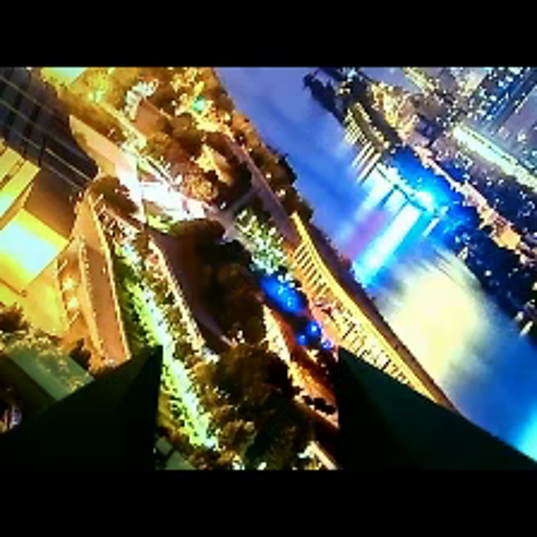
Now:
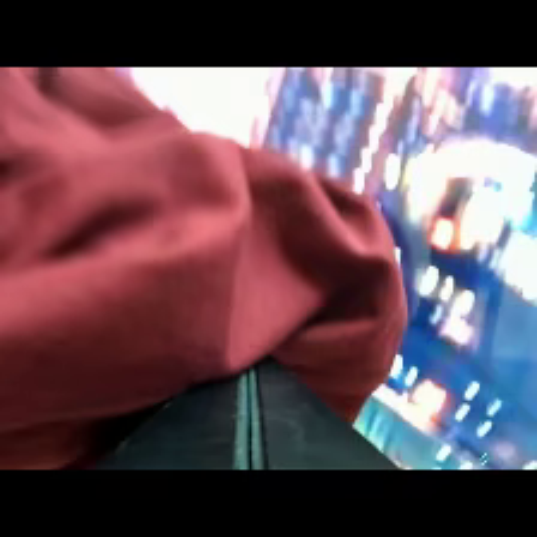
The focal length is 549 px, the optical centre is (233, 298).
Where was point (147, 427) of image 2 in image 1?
on the gripper
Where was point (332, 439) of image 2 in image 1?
on the gripper
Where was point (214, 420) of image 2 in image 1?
on the gripper
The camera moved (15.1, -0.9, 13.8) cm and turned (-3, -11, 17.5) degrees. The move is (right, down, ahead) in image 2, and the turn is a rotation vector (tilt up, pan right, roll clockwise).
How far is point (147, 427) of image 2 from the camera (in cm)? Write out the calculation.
In image 1: it moves with the camera, so can't triangulate
Depth ≈ 10.9 cm
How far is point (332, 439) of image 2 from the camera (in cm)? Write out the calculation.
In image 1: it moves with the camera, so can't triangulate
Depth ≈ 10.2 cm
